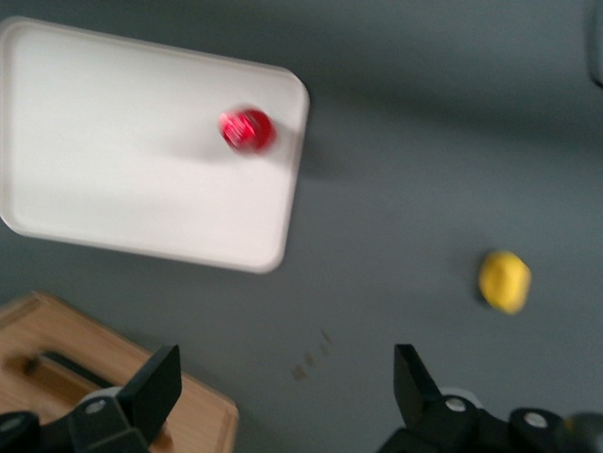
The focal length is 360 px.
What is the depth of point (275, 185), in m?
0.49
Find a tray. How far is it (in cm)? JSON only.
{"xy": [113, 160], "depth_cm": 47.9}
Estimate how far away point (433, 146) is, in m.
0.49
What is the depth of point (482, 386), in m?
0.58
